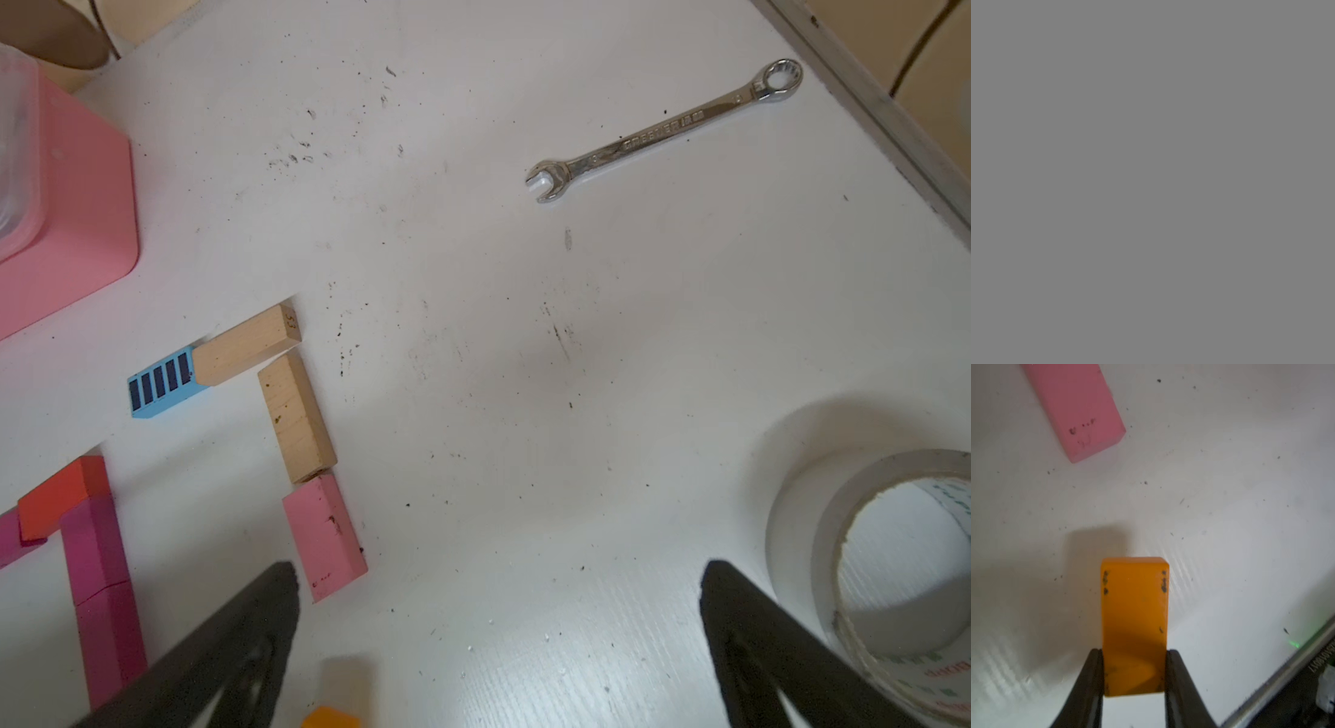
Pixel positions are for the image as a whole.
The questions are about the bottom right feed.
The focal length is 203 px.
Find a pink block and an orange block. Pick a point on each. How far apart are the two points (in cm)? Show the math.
Pink block: at (1078, 408), depth ≈ 8.9 cm
Orange block: at (1134, 616), depth ≈ 8.2 cm
Offset across the image ≈ 8.7 cm
Depth offset = 8.9 - 8.2 = 0.7 cm
Total distance = sqrt(offset across the image^2 + depth offset^2) = sqrt(8.7^2 + 0.7^2) = 8.7 cm
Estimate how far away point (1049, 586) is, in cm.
10.2
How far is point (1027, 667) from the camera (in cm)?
10.2
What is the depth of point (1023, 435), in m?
0.091
